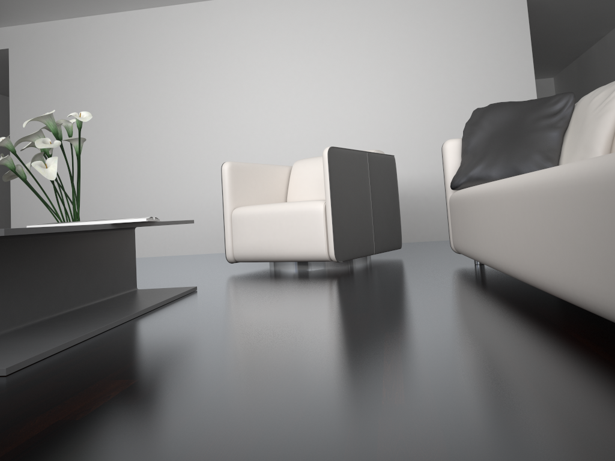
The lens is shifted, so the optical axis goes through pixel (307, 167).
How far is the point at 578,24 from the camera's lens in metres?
6.02

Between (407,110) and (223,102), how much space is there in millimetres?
1775

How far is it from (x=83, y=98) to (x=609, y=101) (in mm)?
4795

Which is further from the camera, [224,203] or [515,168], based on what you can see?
[224,203]

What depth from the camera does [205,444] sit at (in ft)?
2.36

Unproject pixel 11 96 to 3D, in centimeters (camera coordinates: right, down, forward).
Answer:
(-309, -74, 553)

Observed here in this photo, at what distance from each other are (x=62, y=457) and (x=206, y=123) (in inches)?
181

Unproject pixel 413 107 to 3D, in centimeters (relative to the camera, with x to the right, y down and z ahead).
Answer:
(98, -55, 488)

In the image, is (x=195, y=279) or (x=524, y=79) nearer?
(x=195, y=279)

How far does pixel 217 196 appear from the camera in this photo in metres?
5.10

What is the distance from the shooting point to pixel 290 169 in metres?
3.69

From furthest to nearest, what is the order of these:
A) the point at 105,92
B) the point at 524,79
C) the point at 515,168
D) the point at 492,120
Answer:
the point at 105,92 > the point at 524,79 > the point at 492,120 > the point at 515,168

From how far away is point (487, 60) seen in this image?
481 centimetres

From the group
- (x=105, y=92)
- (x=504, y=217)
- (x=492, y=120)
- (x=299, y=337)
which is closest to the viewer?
(x=299, y=337)

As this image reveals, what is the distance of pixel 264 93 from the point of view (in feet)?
16.8

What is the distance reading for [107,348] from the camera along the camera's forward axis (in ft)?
4.38

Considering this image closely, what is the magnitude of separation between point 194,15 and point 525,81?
3.23m

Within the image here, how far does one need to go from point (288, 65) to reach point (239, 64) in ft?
1.61

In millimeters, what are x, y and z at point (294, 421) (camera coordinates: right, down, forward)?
(-19, 375, 778)

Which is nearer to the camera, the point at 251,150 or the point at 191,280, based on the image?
the point at 191,280

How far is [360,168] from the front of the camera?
9.99 feet

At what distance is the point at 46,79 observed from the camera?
5.49 m

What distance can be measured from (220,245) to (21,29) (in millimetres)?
3141
